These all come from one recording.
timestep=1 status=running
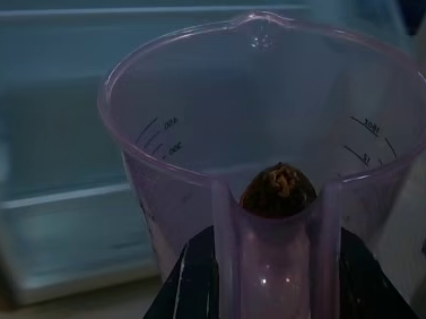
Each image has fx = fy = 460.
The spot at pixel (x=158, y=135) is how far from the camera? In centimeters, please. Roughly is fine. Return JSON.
{"estimate_cm": 15}

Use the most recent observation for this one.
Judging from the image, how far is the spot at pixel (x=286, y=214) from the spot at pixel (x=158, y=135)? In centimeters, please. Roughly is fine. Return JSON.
{"estimate_cm": 6}

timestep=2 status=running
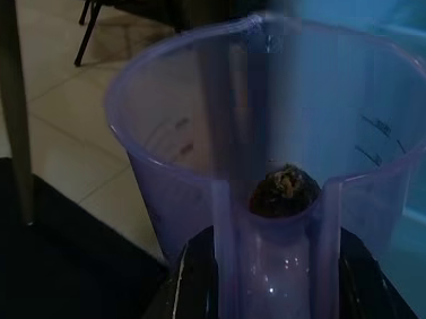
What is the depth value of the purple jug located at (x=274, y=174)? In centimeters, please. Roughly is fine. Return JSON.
{"estimate_cm": 11}

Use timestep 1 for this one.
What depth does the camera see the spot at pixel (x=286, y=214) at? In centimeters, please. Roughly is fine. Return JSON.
{"estimate_cm": 10}

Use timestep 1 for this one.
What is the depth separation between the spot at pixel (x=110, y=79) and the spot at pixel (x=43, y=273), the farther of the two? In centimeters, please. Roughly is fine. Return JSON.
{"estimate_cm": 65}

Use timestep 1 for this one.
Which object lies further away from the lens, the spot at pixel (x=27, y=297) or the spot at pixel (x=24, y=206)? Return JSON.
{"estimate": "spot at pixel (x=27, y=297)"}

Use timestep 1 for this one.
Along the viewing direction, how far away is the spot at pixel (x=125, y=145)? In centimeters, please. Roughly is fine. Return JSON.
{"estimate_cm": 11}

